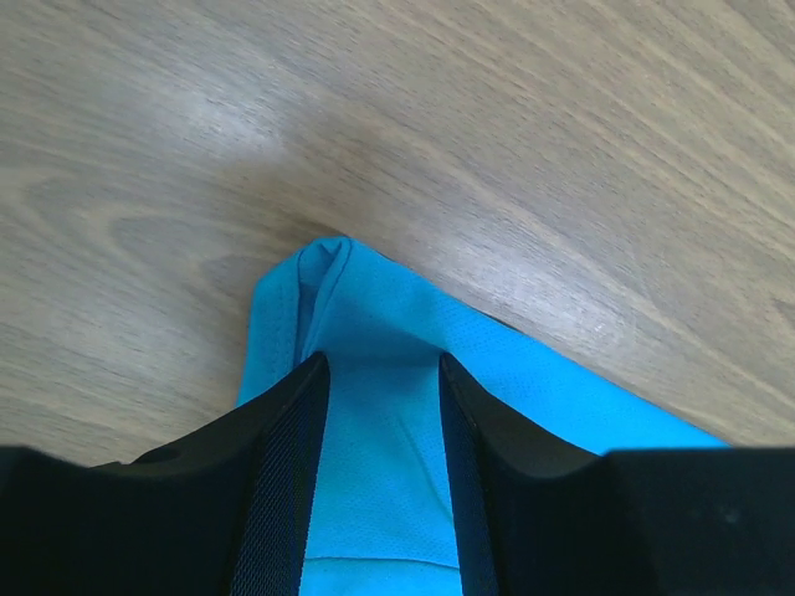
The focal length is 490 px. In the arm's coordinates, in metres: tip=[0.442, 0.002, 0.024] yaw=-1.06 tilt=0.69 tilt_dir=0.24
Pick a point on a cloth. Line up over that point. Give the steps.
Cloth: pixel (338, 298)
Where the gripper would land: (377, 360)
Gap right in the image ≈ -0.012 m
Gap up in the image ≈ 0.021 m
Image right, in the arm's axes = (cos(yaw), sin(yaw)) = (cos(-1.06), sin(-1.06)) = (0.489, -0.872)
Image up, in the arm's axes = (-sin(yaw), cos(yaw)) = (0.872, 0.489)
Move = gap right × image right + gap up × image up = -0.012 × (0.489, -0.872) + 0.021 × (0.872, 0.489) = (0.012, 0.021) m
Target = tip + move = (0.442, 0.002) + (0.012, 0.021) = (0.454, 0.023) m
Length of the move = √(0.012² + 0.021²) = 0.024 m
Lined up to begin with (within 0.02 m)? 0.024 ≥ 0.02, so no
